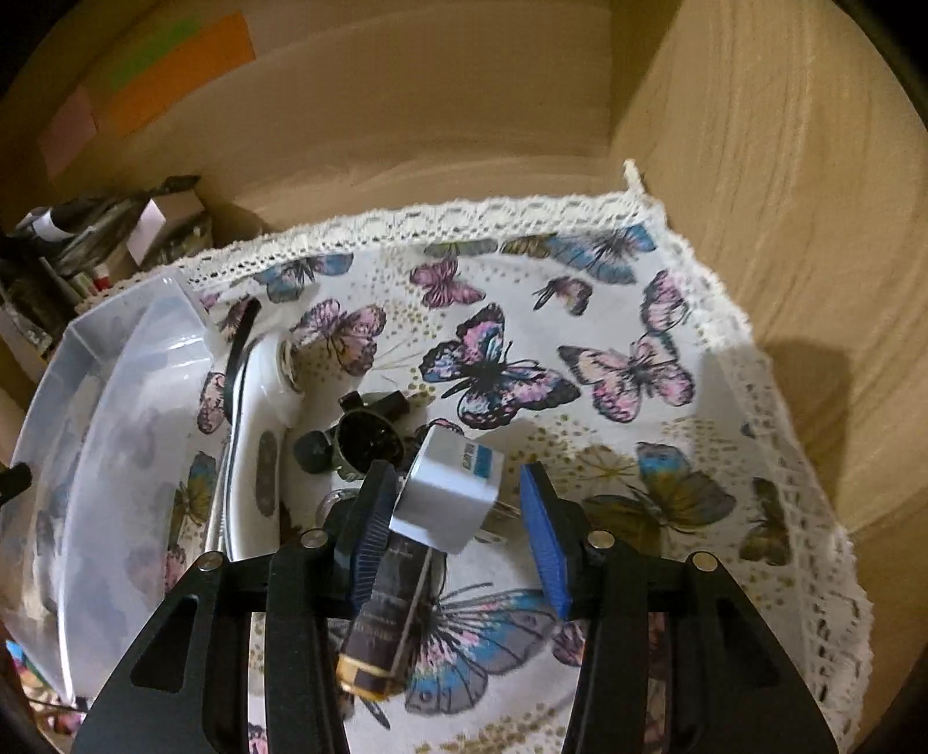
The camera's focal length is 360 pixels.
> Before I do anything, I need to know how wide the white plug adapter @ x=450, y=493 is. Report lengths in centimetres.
2.9cm
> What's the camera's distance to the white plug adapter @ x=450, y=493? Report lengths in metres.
0.109m
